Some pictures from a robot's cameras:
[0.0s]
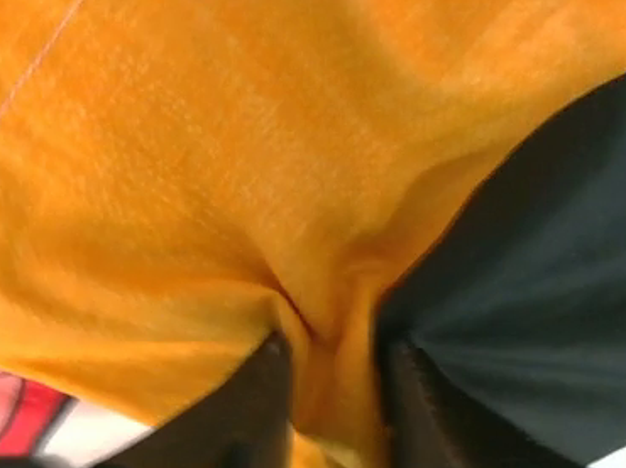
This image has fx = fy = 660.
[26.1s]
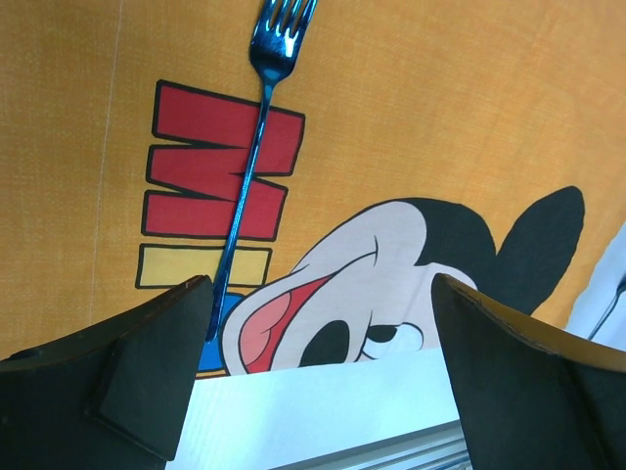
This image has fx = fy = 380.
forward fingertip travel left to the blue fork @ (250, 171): 7.3 centimetres.
